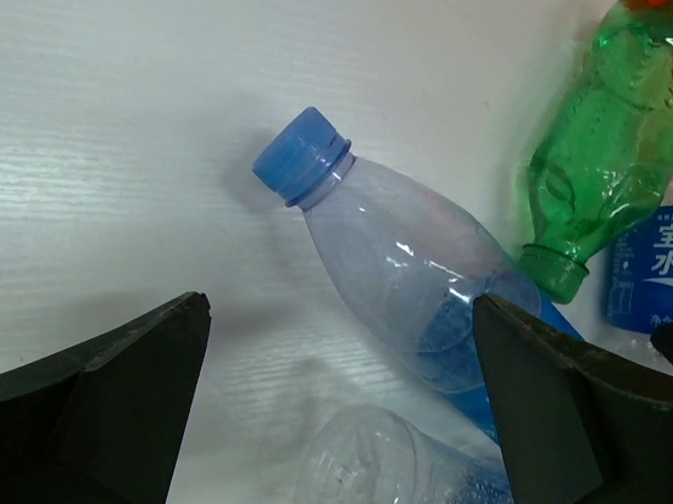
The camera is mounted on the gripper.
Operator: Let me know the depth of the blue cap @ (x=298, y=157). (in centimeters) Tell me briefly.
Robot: 15.3 centimetres or so.
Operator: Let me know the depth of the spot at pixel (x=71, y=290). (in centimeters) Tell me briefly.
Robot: 17.0 centimetres or so.
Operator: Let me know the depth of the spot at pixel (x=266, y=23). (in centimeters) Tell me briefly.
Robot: 18.9 centimetres or so.
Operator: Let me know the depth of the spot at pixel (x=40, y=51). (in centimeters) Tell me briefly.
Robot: 16.3 centimetres or so.
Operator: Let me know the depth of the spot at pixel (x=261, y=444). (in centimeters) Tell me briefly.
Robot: 19.9 centimetres or so.
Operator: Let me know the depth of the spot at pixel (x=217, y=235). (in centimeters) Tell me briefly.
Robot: 18.7 centimetres or so.
